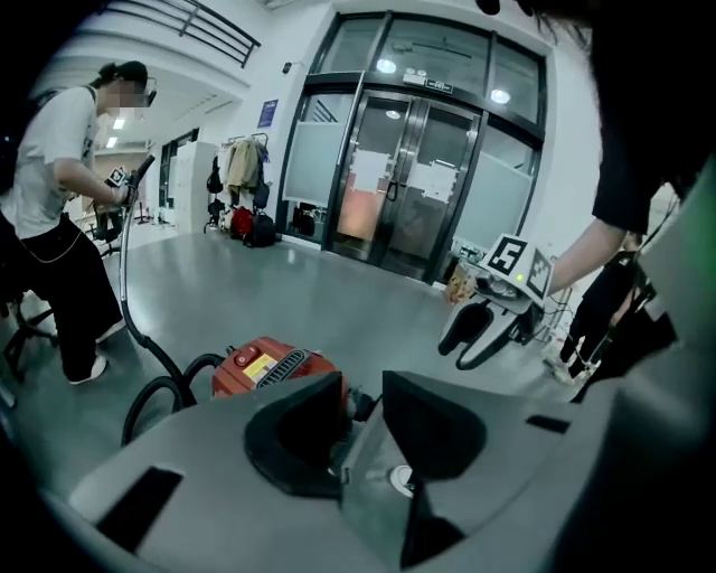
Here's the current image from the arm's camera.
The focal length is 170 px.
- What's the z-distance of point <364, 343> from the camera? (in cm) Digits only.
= 105
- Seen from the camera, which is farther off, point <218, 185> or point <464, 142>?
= point <218, 185>
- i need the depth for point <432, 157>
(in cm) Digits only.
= 175
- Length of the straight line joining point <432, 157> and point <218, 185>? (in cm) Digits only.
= 317
